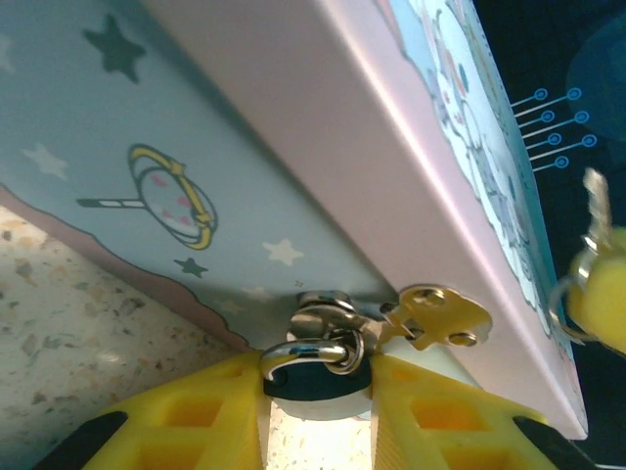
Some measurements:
Prompt: If this photo were printed on thin paper, held up to a light and viewed from the back, on which side would the brassy hasp near [440, 315] be: right or left?
Response: left

Prompt: Sliding the brassy hasp near [440, 315] straight sideways in the image until it meets the padlock near [319, 384], which direction would it travel: right or left?
Response: left

